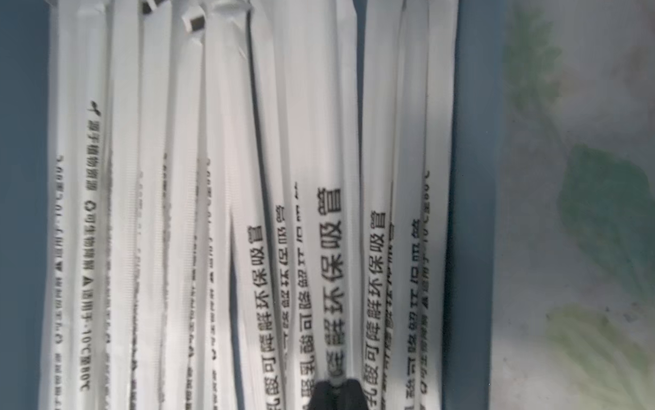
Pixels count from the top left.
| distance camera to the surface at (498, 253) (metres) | 0.13 |
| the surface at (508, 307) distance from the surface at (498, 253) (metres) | 0.02 |
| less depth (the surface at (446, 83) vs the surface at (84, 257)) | surface at (446, 83) |
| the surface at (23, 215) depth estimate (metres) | 0.15 |
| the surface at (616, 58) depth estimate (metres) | 0.12 |
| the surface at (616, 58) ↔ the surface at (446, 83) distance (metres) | 0.06 |
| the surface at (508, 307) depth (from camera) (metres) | 0.13 |
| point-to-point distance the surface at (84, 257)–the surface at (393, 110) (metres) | 0.14 |
